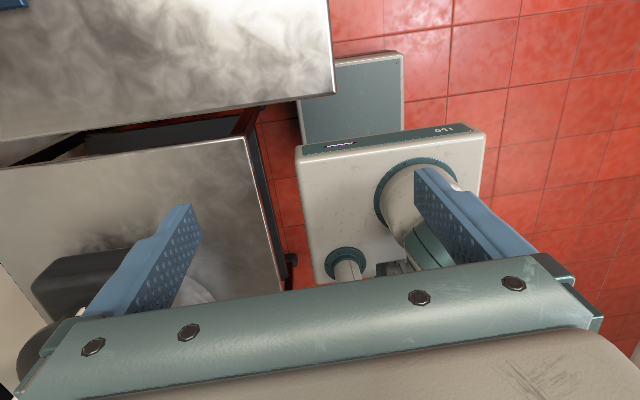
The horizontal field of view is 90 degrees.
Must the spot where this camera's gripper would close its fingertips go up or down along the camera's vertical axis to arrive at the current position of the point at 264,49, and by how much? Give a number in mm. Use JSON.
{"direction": "up", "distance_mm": 271}

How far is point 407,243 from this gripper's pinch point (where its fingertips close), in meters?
0.340

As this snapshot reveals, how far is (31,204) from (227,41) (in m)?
0.749

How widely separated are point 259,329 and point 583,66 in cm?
203.4

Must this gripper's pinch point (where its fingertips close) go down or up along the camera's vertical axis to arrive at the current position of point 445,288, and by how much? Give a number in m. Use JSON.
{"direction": "down", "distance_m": 0.018}

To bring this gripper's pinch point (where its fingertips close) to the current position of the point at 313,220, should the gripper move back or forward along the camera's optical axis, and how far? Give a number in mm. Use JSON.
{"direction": "forward", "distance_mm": 462}

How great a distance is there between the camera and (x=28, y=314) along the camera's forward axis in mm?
1082

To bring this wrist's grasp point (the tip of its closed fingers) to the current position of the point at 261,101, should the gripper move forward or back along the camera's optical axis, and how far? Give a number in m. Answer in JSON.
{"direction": "forward", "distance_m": 0.451}

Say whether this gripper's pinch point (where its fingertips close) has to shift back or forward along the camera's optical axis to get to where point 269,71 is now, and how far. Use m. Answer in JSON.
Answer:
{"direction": "forward", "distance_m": 0.427}

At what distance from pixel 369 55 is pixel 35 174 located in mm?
1139

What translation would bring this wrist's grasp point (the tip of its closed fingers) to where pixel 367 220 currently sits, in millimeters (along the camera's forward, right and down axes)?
(472, 102, 39)

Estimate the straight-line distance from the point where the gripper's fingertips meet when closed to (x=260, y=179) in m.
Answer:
1.292

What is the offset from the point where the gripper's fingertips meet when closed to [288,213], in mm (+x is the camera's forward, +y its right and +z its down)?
(1609, -167, 73)

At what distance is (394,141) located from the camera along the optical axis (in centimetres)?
58.5

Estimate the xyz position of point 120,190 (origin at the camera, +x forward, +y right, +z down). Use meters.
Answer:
(0.869, -0.541, -0.026)

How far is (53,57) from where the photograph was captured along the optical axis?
0.554 m

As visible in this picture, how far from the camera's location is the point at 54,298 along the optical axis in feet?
2.784

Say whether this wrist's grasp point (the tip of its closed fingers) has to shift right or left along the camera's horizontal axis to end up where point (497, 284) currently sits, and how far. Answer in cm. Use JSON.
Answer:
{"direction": "right", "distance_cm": 4.6}

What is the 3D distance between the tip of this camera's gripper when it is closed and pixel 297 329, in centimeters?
10.1

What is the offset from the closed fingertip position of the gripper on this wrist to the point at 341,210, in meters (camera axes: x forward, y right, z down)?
(0.457, 0.049, 0.019)
